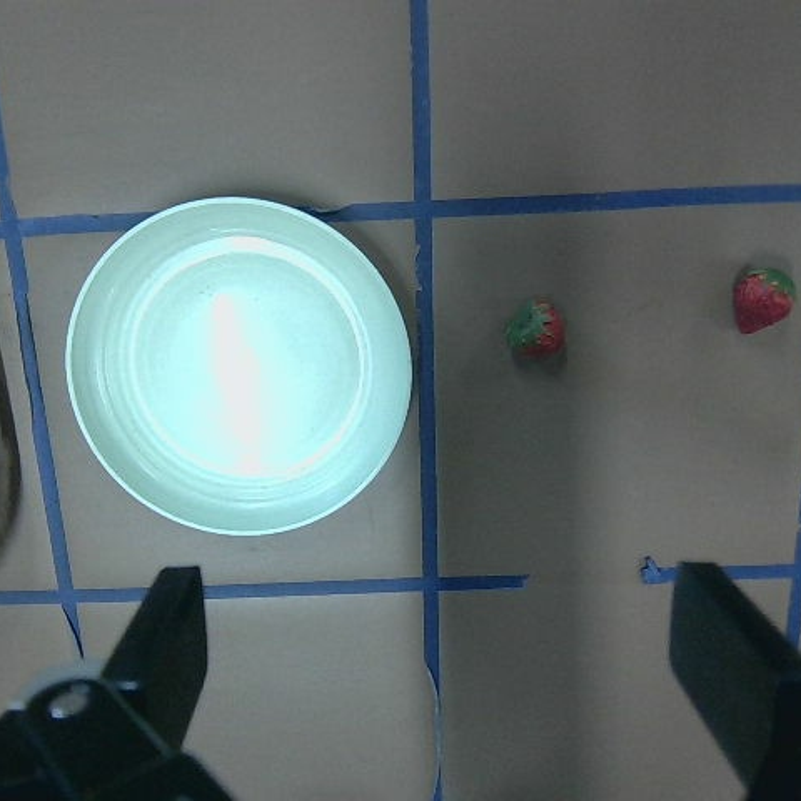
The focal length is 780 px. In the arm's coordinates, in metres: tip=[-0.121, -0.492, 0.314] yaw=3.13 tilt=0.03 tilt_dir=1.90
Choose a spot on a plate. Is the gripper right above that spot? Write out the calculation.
Plate: pixel (239, 362)
Spot straight below the gripper: (406, 346)
Error right in the picture: about -0.099 m
Error up in the picture: about -0.011 m
Picture right, in the arm's axes = (cos(yaw), sin(yaw)) = (cos(3.13), sin(3.13)) = (-1.000, 0.012)
Picture up, in the arm's axes = (-sin(yaw), cos(yaw)) = (-0.012, -1.000)
Move = error right * picture right + error up * picture up = -0.099 * (-1.000, 0.012) + (-0.011) * (-0.012, -1.000) = (0.099, 0.010) m
Goal = tip + move = (-0.121, -0.492) + (0.099, 0.010) = (-0.022, -0.482) m
Length of the move = sqrt(0.099^2 + 0.010^2) = 0.100 m
Lined up (within 0.02 m)? 0.100 >= 0.02, so no
